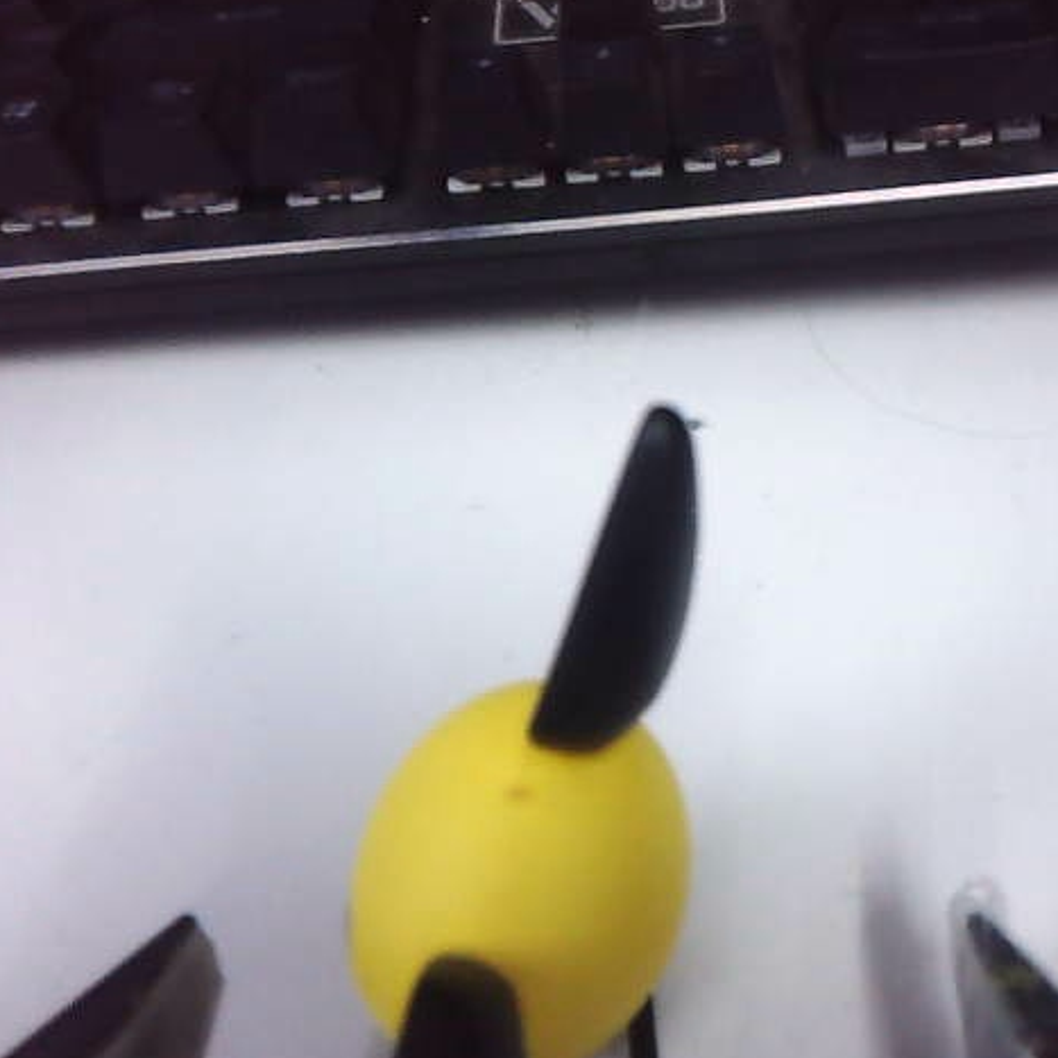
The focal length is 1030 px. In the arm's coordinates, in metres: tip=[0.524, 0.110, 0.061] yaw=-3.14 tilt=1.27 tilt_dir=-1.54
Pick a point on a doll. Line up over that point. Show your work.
Doll: at (519, 891)
Spot straight below the gripper: (582, 927)
Gap right in the image ≈ -0.002 m
Gap up in the image ≈ -0.005 m, ignoring height (the point only appears above the landing spot because of the viewpoint)
Image right, in the arm's axes = (cos(yaw), sin(yaw)) = (cos(-3.14), sin(-3.14)) = (-1.000, -0.002)
Image up, in the arm's axes = (-sin(yaw), cos(yaw)) = (0.002, -1.000)
Move = gap right × image right + gap up × image up = -0.002 × (-1.000, -0.002) + (-0.005) × (0.002, -1.000) = (0.002, 0.005) m
New position = tip + move = (0.524, 0.110) + (0.002, 0.005) = (0.526, 0.115) m
Length of the move = √(0.002² + 0.005²) = 0.005 m
Already lined up (within 0.02 m)? 0.005 < 0.02, so yes
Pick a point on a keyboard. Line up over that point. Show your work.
Keyboard: at (621, 121)
Spot straight below the gripper: (582, 927)
Gap right in the image ≈ -0.003 m
Gap up in the image ≈ 0.119 m
Image right, in the arm's axes = (cos(yaw), sin(yaw)) = (cos(-3.14), sin(-3.14)) = (-1.000, -0.002)
Image up, in the arm's axes = (-sin(yaw), cos(yaw)) = (0.002, -1.000)
Move = gap right × image right + gap up × image up = -0.003 × (-1.000, -0.002) + 0.119 × (0.002, -1.000) = (0.003, -0.119) m
New position = tip + move = (0.524, 0.110) + (0.003, -0.119) = (0.527, -0.009) m
Length of the move = √(0.003² + (-0.119)²) = 0.119 m
Already lined up (within 0.02 m)? 0.119 ≥ 0.02, so no
